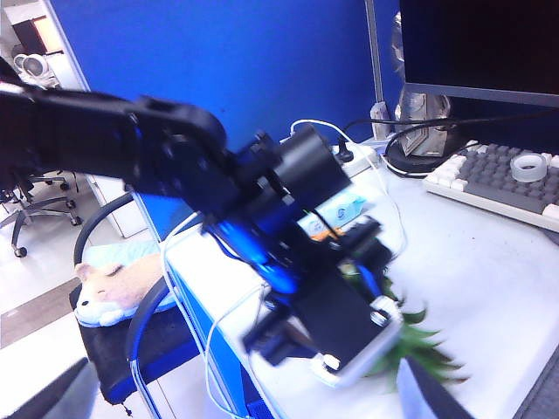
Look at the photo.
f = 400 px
Find the real distance, not the image one, between the spot at 192,151 and the spot at 269,322. (in centimeters) 18 cm
How far is the spot at 24,276 from where the picture was taken? (in centimeters) 236 cm
Range to the spot at 269,322? (in centimeters) 36 cm
What is the distance between the camera and the spot at 488,379? (in centimeters) 40 cm
What distance is the spot at 154,18 from the camera at? (in centimeters) 65 cm
The spot at 214,15 — depth? (in centimeters) 70 cm
What distance is the spot at 192,151 from the camera at? (in centimeters) 26 cm
